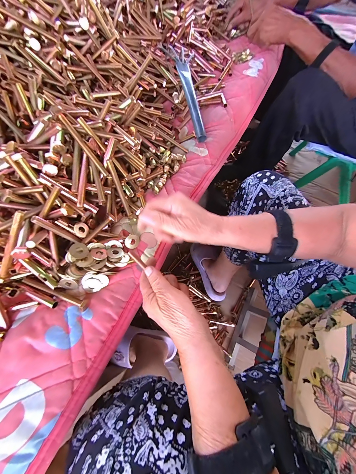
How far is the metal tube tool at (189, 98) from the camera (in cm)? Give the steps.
Edge pixels: (173, 47), (201, 142)
Real size parallel to the image plane ≈ 24.5 cm
Size in the image = √((201 - 173)² + (142 - 47)²) = 99 px
Focal length ≈ 180 px
Depth = focal length × real size / size in the image = 180 × 24.5 / 99 = 44.5 cm
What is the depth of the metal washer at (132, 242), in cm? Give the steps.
Edge pixels: (124, 241), (139, 241)
Real size parallel to the image plane ≈ 2.7 cm
Size in the image = 139 - 124 = 15 px
Depth = focal length × real size / size in the image = 180 × 2.7 / 15 = 32.4 cm
